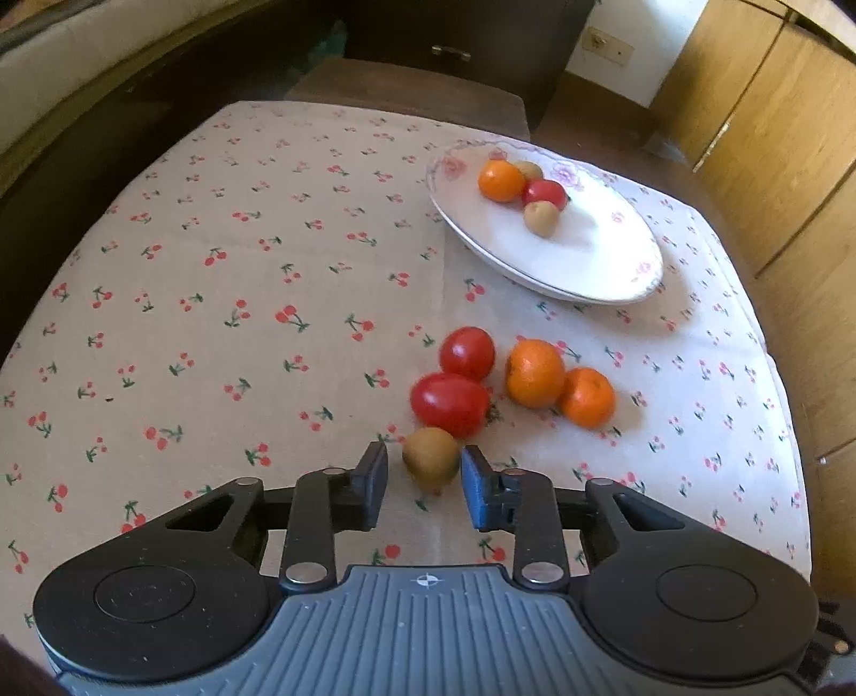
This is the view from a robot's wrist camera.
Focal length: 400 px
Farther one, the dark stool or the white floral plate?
the dark stool
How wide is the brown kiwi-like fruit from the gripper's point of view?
~24 mm
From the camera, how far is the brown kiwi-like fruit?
~149 mm
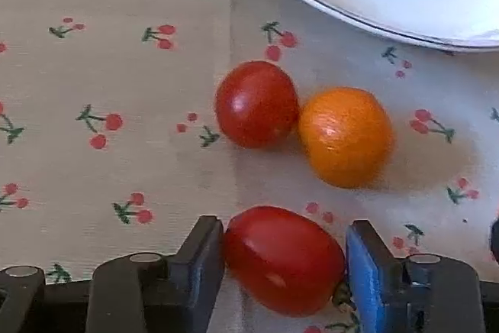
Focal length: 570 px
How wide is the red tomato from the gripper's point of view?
~33 mm
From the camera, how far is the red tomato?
~143 mm
